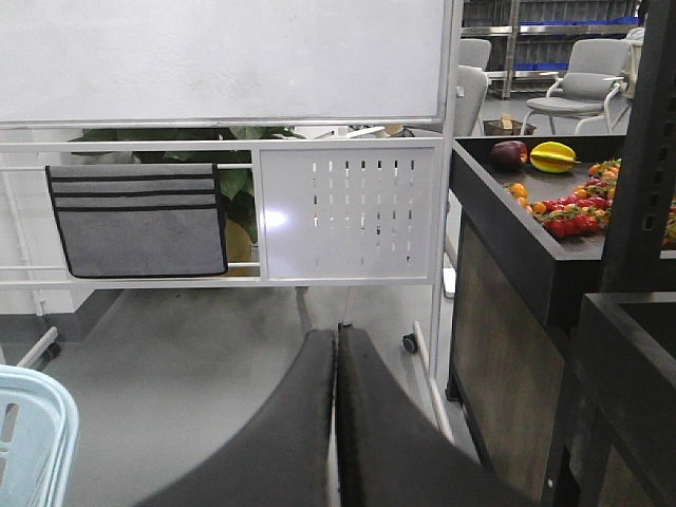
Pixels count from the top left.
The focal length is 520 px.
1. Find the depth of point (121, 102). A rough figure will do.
I'd estimate 118 cm.
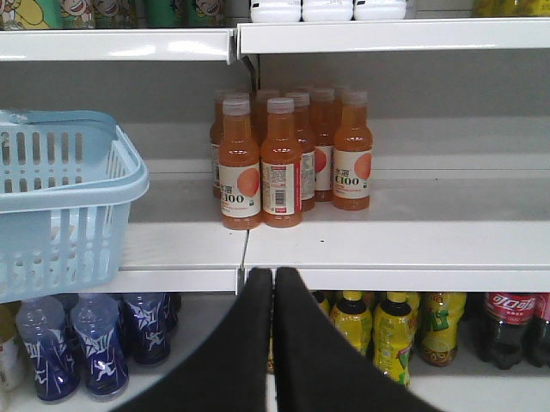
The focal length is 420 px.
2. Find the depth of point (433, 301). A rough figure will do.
I'd estimate 74 cm.
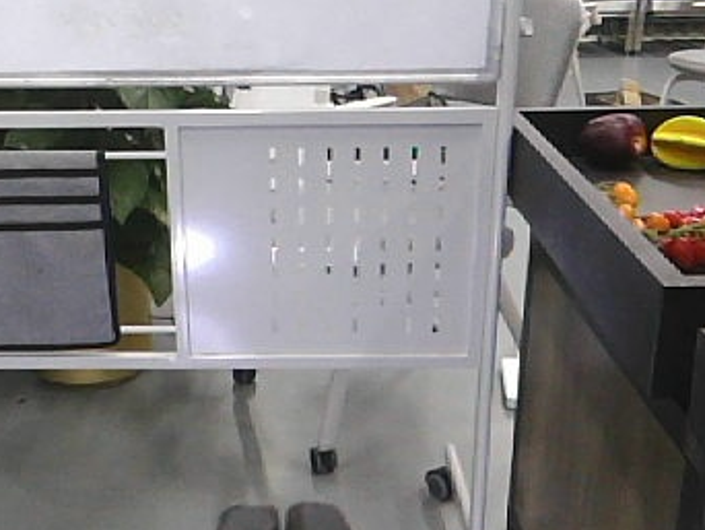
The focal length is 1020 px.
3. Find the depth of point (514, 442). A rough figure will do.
I'd estimate 158 cm.
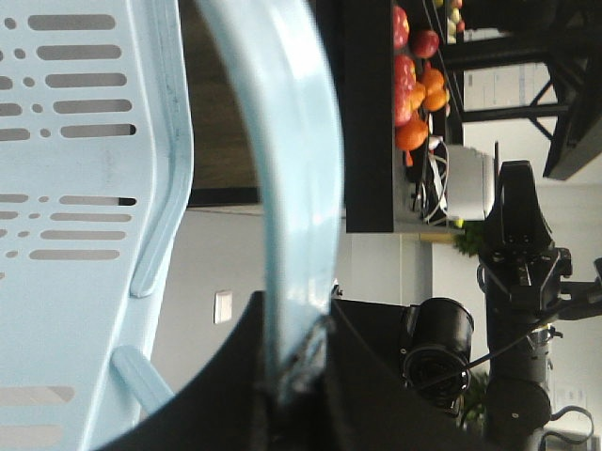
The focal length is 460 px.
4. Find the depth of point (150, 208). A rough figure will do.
I'd estimate 28 cm.
